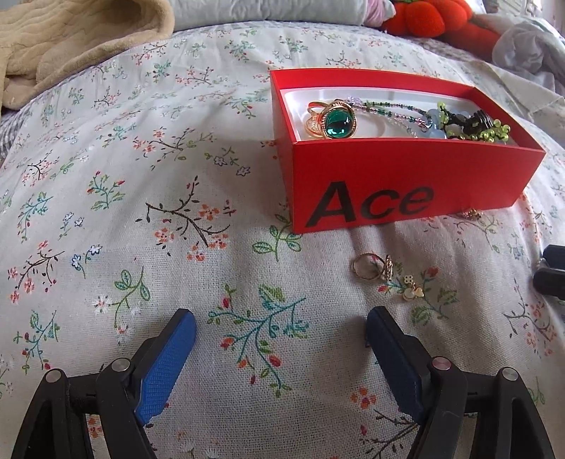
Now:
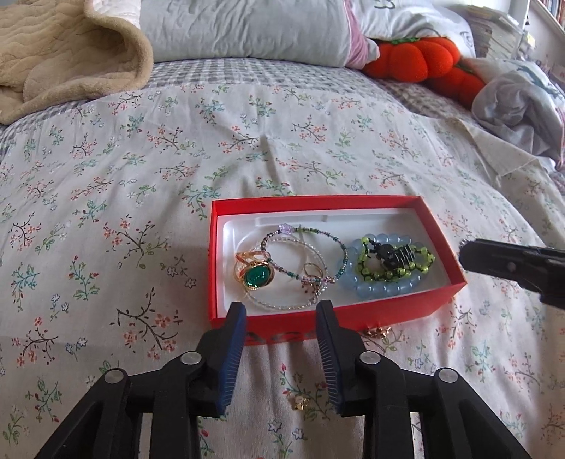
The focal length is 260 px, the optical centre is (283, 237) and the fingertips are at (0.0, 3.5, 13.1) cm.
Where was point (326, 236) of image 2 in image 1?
[399, 107]
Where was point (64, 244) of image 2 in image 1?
[85, 165]
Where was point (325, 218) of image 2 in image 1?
[391, 95]
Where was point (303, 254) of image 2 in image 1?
[379, 122]
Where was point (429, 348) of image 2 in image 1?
[520, 239]
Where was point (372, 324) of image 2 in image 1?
[465, 204]
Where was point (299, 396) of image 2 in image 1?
[402, 292]
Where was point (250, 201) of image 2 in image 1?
[312, 71]
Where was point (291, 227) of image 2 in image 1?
[359, 100]
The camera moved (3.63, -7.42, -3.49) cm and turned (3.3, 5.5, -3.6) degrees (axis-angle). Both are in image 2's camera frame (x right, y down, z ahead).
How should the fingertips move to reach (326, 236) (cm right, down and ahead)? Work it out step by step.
Same point in image 1: (399, 107)
Lens distortion: too large to triangulate
Depth ≈ 19.9 cm
Right of the camera = (x − centre x) × depth ÷ focal length = (326 − 283) × 19.9 ÷ 260 = 3.3 cm
Down from the camera = (y − centre y) × depth ÷ focal length = (236 − 237) × 19.9 ÷ 260 = -0.1 cm
Offset = (right, down, depth) − fingertips = (3.3, -0.1, 19.9) − (0.0, 3.5, 13.1) = (3.3, -3.6, 6.8) cm
Would the fingertips close on that exact spot? no
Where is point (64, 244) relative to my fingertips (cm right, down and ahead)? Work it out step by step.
Same point in image 1: (85, 165)
Lens distortion: too large to triangulate
Depth ≈ 19.8 cm
Right of the camera ≈ -22.8 cm
Down from the camera ≈ 0.7 cm
Offset = (right, down, depth) − fingertips = (-22.8, 0.7, 19.8) − (0.0, 3.5, 13.1) = (-22.8, -2.8, 6.7) cm
Would the fingertips close on that exact spot? no
